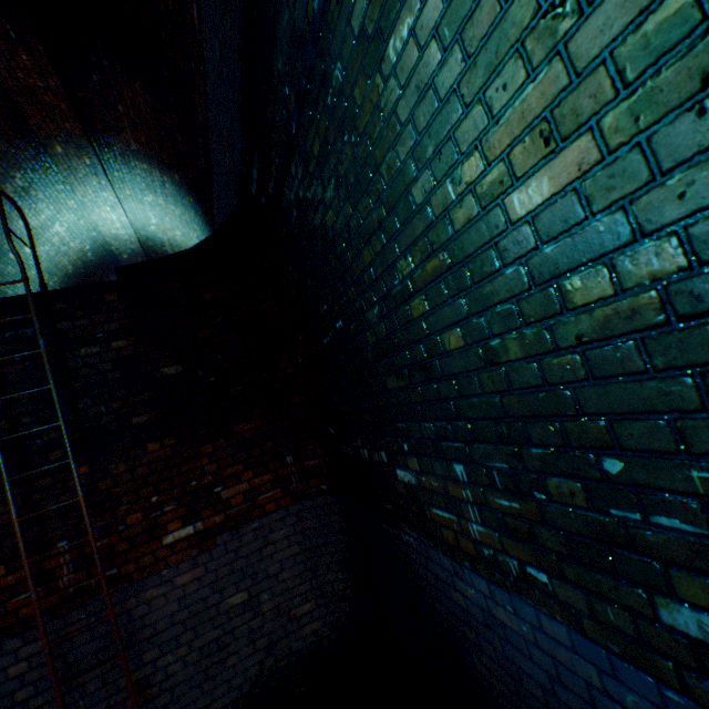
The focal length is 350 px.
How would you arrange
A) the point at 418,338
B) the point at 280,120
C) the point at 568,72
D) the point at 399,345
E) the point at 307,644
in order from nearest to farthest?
the point at 568,72, the point at 418,338, the point at 399,345, the point at 280,120, the point at 307,644

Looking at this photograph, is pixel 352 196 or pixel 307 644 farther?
pixel 307 644

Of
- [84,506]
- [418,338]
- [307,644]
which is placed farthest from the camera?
[307,644]

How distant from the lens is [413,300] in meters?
1.55

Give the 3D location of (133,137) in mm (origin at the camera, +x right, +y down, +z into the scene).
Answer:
(-4559, -4467, 7312)

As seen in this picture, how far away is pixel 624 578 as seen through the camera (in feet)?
3.22

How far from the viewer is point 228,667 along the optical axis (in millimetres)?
3203

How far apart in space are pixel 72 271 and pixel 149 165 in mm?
5131

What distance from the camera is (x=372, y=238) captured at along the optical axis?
173 cm

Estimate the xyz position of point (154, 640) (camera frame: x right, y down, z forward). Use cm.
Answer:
(-173, 247, 306)

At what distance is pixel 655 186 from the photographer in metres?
0.69

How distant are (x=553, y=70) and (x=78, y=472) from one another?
12.3 feet

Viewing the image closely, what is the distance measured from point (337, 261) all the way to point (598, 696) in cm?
219

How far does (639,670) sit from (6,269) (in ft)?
37.8

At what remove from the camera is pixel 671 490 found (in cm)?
81

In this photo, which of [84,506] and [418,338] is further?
[84,506]

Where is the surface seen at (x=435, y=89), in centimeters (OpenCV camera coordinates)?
(26, -84, 112)

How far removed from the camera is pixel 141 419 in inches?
131

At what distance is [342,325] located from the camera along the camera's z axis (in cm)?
239

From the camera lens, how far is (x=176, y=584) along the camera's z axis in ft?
10.5

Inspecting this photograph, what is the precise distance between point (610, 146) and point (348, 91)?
49.2 inches

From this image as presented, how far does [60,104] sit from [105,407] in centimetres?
664

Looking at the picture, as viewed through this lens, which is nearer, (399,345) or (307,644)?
(399,345)
